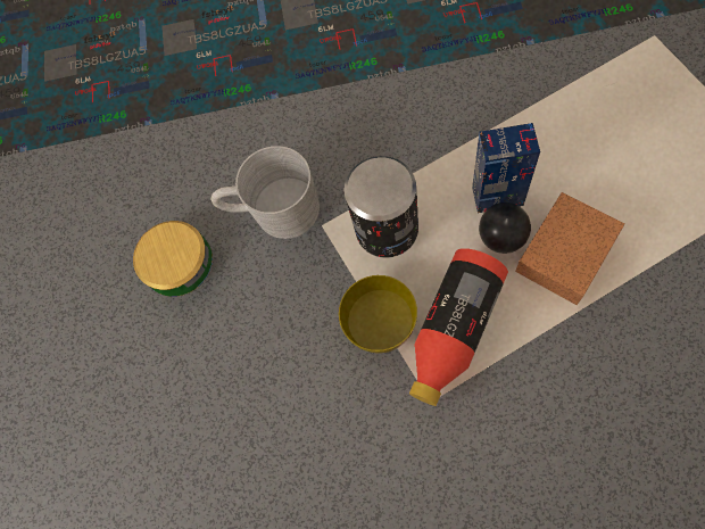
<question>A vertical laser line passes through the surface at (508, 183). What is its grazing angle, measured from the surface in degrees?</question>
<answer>0</answer>
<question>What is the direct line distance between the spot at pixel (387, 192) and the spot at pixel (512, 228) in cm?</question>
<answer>14.2</answer>
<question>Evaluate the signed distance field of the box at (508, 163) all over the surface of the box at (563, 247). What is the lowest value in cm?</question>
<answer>3.1</answer>
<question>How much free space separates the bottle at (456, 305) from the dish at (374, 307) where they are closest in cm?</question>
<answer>0.7</answer>
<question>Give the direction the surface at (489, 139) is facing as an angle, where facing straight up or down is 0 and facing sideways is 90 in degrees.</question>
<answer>0</answer>
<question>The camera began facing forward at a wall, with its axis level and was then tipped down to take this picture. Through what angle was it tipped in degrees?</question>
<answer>68</answer>
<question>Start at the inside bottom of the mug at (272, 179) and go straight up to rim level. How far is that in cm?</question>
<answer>6.8</answer>
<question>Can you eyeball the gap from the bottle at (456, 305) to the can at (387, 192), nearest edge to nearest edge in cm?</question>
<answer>5.1</answer>
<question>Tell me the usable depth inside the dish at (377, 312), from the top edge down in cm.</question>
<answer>3.2</answer>
